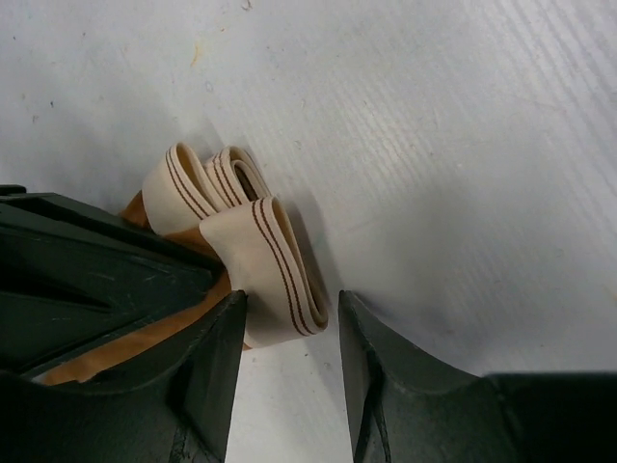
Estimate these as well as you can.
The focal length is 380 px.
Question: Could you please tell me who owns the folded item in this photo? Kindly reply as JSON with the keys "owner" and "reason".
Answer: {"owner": null, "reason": "I can't tell who owns it, because a photo doesn't show ownership."}

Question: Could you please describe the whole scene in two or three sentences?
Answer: A folded, cloth-like item in cream and orange-brown, with thin dark stripes on its cream part, lies on a pale surface. Dark gripper parts come in from the left and bottom of the view, and partly cover the item. The rest of the surface is mostly bare, with a few small marks and specks.

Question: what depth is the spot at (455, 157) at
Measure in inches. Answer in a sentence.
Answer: From the look of it, the spot at (455, 157) is 4.9 inches from the camera.

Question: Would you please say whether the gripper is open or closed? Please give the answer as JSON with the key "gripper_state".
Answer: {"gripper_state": "open"}

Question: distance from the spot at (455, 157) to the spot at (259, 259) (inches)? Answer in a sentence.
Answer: The estimated distance from the spot at (259, 259) to the spot at (455, 157) is 3.0 inches.

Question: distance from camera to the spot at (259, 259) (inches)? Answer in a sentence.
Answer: The distance from the camera to the spot at (259, 259) comes out to 5.5 inches.

